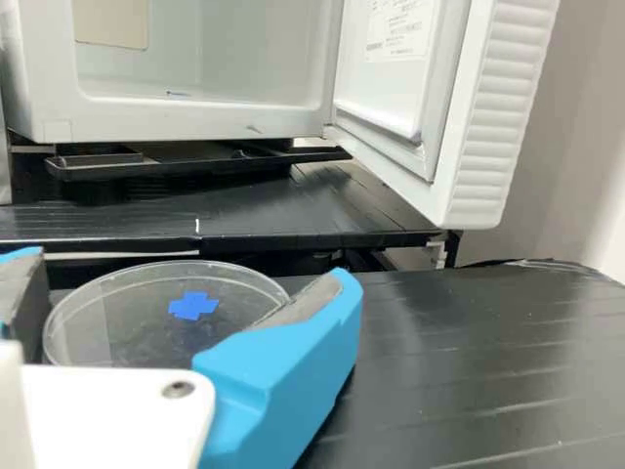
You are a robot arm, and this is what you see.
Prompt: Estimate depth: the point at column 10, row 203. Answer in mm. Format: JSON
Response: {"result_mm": 321}

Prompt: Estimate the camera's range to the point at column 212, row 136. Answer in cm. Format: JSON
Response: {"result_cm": 42.9}

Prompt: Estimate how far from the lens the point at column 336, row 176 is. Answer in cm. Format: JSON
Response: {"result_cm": 48.8}

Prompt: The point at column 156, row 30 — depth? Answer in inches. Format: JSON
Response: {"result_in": 24.8}

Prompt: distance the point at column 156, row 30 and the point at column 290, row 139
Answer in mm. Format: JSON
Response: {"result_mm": 294}

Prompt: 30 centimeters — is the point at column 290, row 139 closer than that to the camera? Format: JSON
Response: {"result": false}

